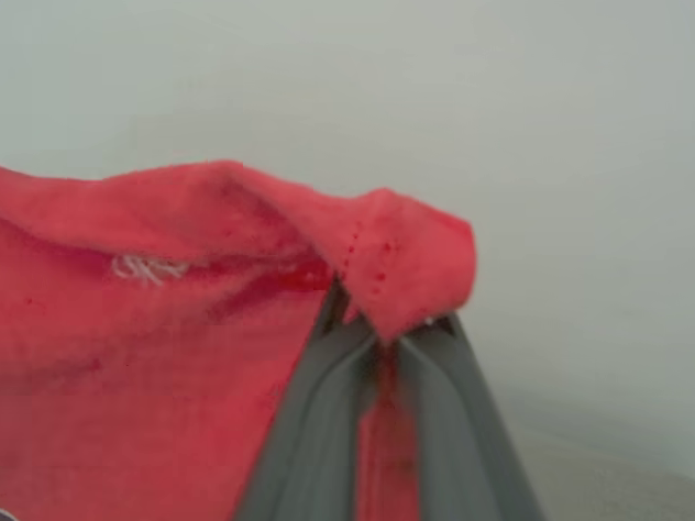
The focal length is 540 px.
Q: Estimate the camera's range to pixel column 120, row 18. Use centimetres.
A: 62.7 cm
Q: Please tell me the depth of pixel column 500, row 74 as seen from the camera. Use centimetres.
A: 50.6 cm
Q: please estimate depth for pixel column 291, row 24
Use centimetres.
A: 55.7 cm
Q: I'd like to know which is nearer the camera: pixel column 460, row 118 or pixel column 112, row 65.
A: Pixel column 460, row 118
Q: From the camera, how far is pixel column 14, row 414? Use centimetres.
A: 19.2 cm
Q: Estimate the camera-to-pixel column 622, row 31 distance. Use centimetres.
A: 44.8 cm
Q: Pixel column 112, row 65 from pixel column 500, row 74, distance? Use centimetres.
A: 47.1 cm
